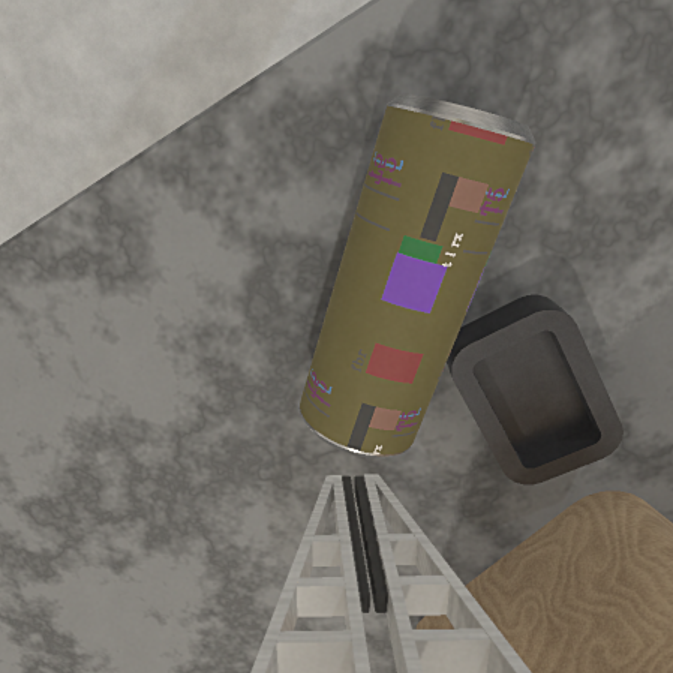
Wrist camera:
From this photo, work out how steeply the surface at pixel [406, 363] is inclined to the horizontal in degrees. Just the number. 15
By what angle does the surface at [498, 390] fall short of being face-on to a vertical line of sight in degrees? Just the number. 0
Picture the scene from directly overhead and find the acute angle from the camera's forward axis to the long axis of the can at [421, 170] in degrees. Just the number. 13
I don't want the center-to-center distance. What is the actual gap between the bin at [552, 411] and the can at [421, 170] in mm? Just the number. 6
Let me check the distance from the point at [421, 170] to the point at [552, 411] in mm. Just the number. 138
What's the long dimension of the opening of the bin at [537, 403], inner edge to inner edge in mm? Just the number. 61
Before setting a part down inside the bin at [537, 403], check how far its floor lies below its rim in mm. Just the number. 13
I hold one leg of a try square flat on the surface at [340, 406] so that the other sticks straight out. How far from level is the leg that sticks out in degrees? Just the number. 64
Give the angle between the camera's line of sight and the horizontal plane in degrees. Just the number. 69
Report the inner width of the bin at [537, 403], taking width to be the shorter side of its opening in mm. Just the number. 36
